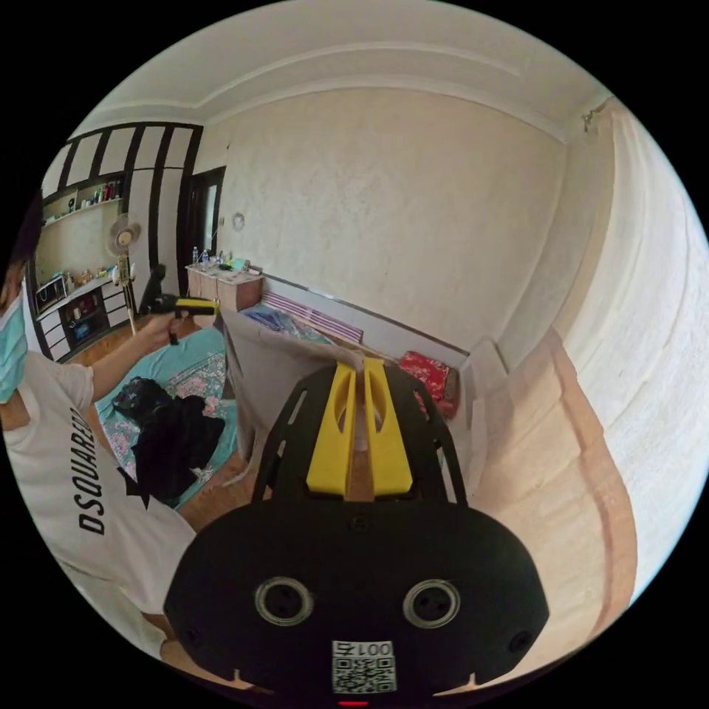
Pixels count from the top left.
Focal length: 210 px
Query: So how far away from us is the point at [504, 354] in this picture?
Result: The depth is 1.45 m.
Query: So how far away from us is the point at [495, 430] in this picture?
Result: The depth is 0.92 m.
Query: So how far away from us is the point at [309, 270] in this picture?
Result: The depth is 2.12 m.
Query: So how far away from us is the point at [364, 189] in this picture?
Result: The depth is 1.51 m.
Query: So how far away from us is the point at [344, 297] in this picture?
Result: The depth is 2.12 m.
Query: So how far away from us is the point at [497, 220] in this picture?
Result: The depth is 1.24 m.
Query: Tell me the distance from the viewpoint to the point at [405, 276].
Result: Looks like 1.78 m.
